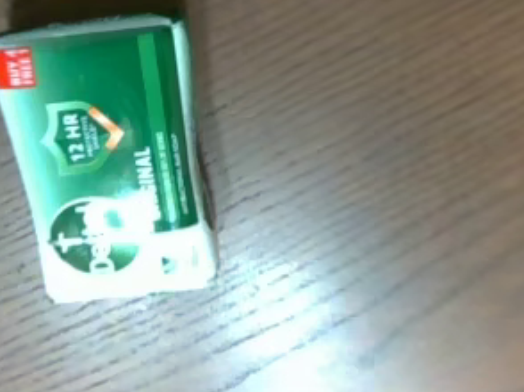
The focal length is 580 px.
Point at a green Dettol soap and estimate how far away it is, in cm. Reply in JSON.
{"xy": [91, 81], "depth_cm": 15.7}
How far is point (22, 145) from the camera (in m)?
0.166
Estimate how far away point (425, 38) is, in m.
0.189
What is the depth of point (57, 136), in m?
0.162
